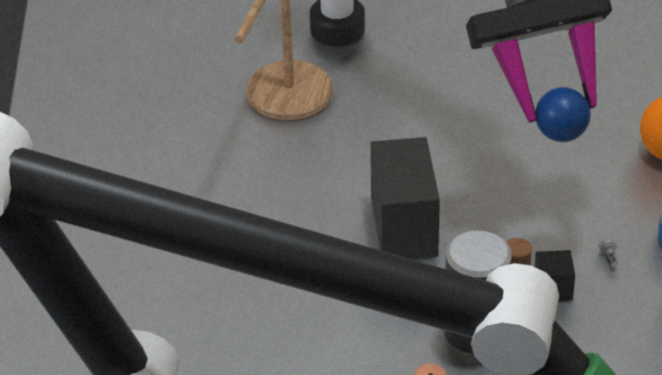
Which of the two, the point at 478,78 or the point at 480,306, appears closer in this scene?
the point at 480,306

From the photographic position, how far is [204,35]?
2337 mm

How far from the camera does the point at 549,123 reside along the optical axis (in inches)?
74.58

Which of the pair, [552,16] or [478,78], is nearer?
[552,16]

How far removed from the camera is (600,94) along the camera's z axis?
2.235m

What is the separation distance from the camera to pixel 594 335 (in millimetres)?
1946

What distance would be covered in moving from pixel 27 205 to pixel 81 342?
0.510 ft

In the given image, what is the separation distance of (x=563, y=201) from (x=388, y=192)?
0.228 metres

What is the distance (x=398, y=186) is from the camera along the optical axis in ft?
6.551

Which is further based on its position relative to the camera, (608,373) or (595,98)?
(595,98)

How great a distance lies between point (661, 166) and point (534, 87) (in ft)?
0.650

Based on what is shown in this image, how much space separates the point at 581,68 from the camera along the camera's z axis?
6.274 ft

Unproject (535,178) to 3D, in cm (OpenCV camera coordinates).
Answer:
(23.3, -1.0, 212.8)

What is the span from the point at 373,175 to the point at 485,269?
0.245 meters

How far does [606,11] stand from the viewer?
1904mm

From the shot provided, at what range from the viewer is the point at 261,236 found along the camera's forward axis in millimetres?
1557

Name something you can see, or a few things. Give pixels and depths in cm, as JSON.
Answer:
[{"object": "cube", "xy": [558, 270], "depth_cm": 196.5}, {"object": "bolt", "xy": [609, 250], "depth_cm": 202.0}]

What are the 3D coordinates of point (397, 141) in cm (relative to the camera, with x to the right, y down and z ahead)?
(7.3, -5.0, 205.0)
